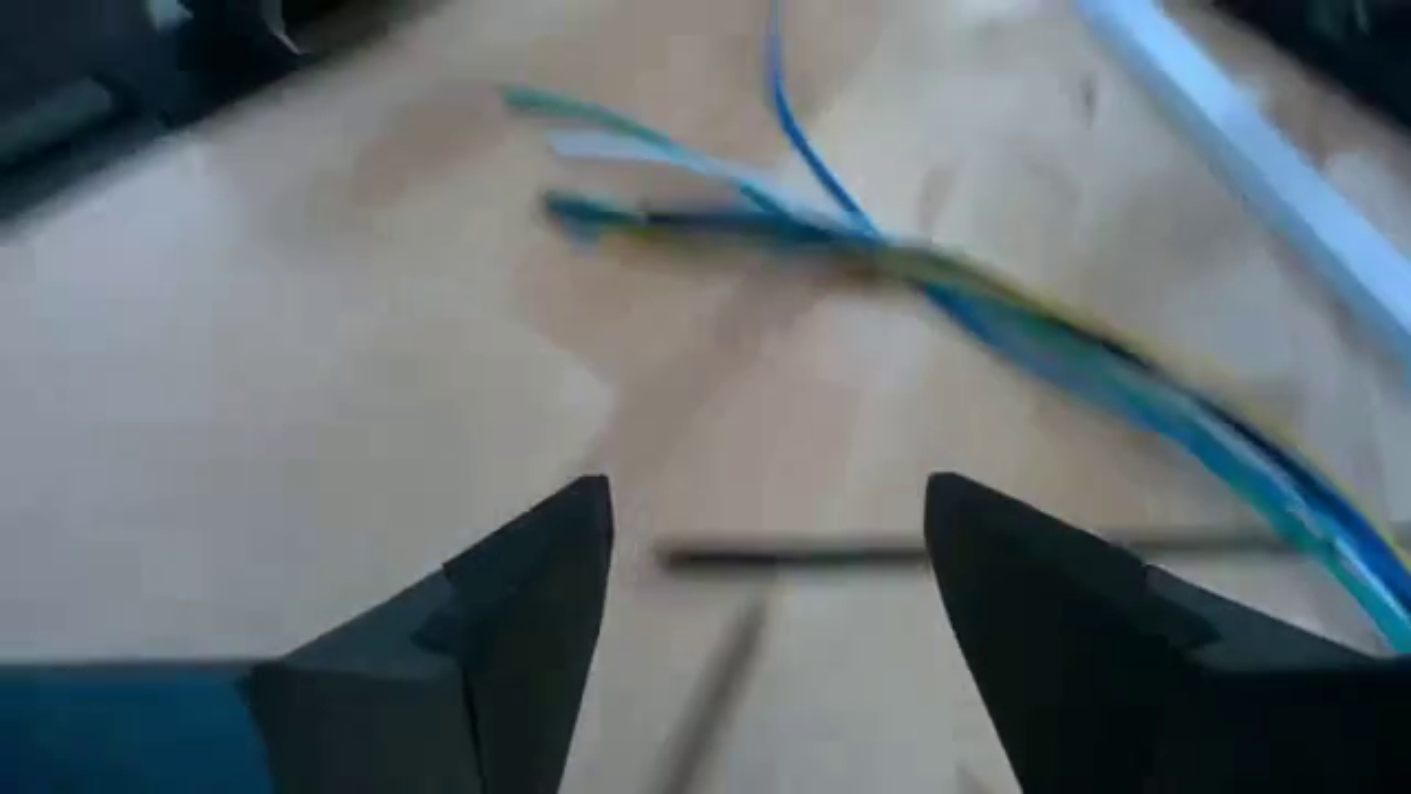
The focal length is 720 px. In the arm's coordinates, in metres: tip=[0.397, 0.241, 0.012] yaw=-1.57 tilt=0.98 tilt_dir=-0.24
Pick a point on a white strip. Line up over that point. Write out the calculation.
White strip: at (1262, 166)
Going straight down, the gripper lands at: (711, 575)
Error right in the image ≈ 0.269 m
Error up in the image ≈ 0.225 m
Image right, in the arm's axes = (cos(yaw), sin(yaw)) = (cos(-1.57), sin(-1.57)) = (0.001, -1.000)
Image up, in the arm's axes = (-sin(yaw), cos(yaw)) = (1.000, 0.001)
Move = error right * image right + error up * image up = 0.269 * (0.001, -1.000) + 0.225 * (1.000, 0.001) = (0.225, -0.269) m
Target = tip + move = (0.397, 0.241) + (0.225, -0.269) = (0.622, -0.028) m
Length of the move = sqrt(0.225^2 + (-0.269)^2) = 0.351 m
Already lined up (within 0.02 m)? 0.351 >= 0.02, so no
